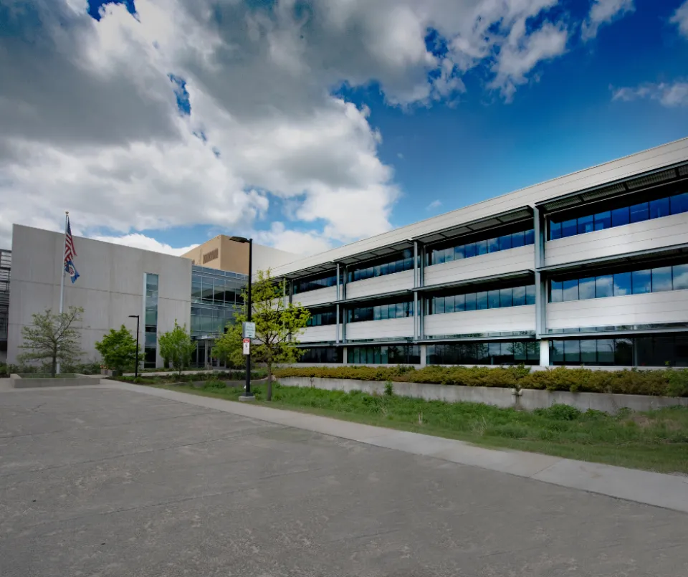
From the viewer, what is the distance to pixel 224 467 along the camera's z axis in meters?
8.23

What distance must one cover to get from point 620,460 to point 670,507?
2714 mm

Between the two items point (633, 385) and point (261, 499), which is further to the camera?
point (633, 385)

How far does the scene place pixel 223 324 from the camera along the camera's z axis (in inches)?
2406

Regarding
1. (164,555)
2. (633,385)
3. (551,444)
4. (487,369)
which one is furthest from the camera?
(487,369)

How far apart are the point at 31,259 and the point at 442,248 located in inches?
1531

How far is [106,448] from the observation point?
391 inches

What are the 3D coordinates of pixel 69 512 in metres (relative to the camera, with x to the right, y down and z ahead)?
(-3.46, 2.82, 5.92)

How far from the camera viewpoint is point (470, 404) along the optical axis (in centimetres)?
2406

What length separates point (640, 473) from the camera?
7.65 m

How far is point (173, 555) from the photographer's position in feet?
15.1

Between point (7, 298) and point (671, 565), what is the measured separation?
61566mm

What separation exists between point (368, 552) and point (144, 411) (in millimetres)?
13664

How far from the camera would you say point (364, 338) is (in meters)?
39.7

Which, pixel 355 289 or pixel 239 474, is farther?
pixel 355 289

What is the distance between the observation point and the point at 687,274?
22234 mm

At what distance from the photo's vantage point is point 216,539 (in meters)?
5.02

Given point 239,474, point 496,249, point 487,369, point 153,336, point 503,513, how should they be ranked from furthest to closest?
1. point 153,336
2. point 496,249
3. point 487,369
4. point 239,474
5. point 503,513

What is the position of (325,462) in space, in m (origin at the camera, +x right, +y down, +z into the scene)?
(-0.35, 3.20, 8.62)

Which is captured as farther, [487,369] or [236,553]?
[487,369]

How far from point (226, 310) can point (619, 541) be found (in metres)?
60.1

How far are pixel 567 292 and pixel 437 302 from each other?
9.89 metres

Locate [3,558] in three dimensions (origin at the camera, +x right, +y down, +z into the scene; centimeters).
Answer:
(-330, 261, 455)
